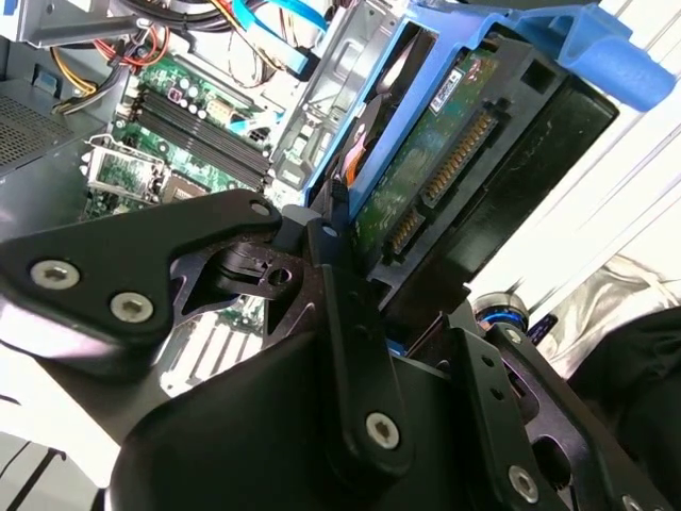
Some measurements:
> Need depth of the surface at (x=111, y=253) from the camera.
7.3 cm.
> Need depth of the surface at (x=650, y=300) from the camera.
66.6 cm.
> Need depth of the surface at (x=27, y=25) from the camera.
23.3 cm.
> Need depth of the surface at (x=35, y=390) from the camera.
6.4 cm.
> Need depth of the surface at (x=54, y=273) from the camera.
6.6 cm.
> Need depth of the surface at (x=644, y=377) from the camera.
66.2 cm.
